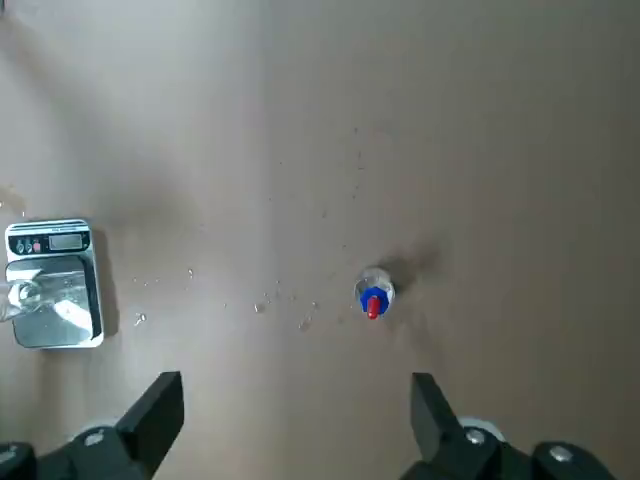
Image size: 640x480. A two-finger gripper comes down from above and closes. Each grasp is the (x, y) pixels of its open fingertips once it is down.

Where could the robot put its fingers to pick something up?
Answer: [[350, 311], [399, 283]]

